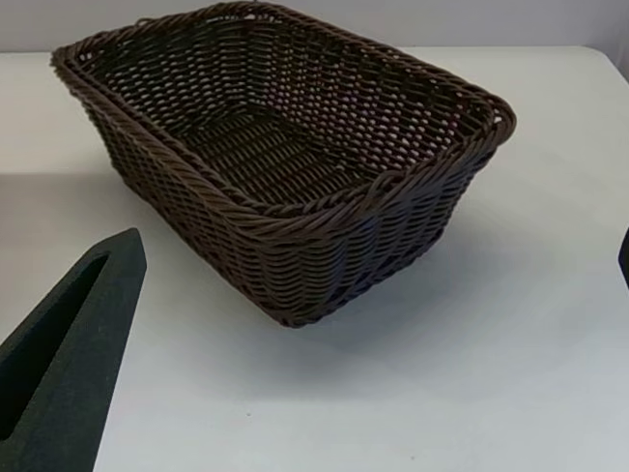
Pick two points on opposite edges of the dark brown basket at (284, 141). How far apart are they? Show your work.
Real span ~ 19.6 cm
Edge pixels: (171, 226), (351, 32)
Apparent span = sqrt((351 - 171)**2 + (226 - 32)**2) = 265 px
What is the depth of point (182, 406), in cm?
34.3
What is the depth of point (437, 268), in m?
0.426
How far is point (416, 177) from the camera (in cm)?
33.5
